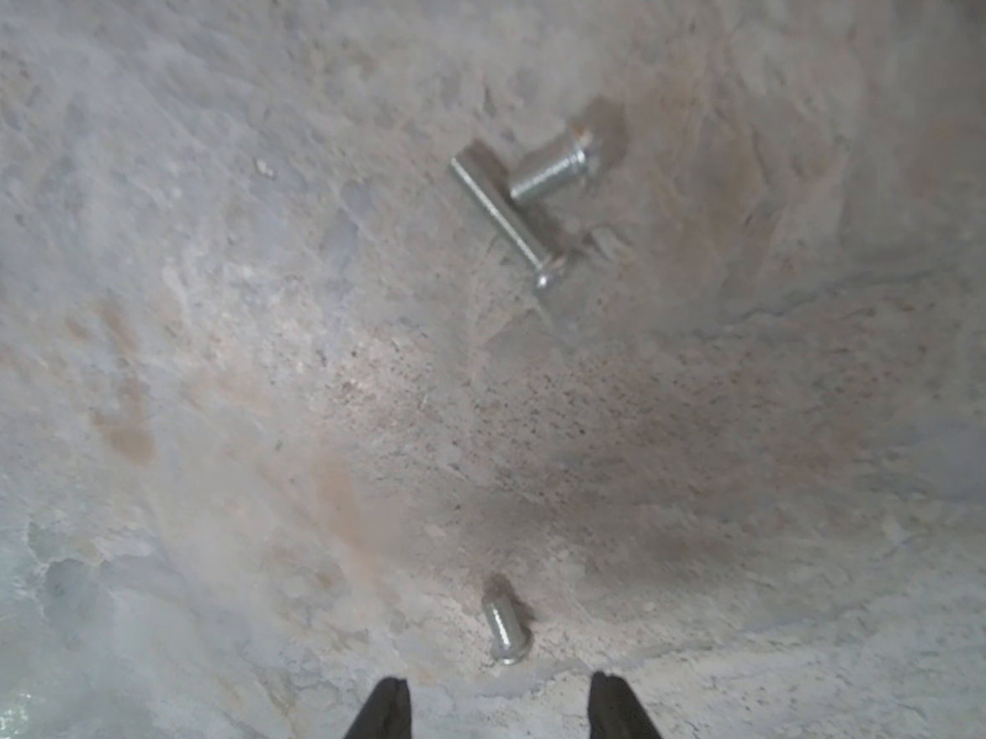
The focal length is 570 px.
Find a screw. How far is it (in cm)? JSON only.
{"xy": [475, 166], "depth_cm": 8.5}
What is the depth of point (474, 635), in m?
0.122
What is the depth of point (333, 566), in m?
0.118
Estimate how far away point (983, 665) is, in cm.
11.5
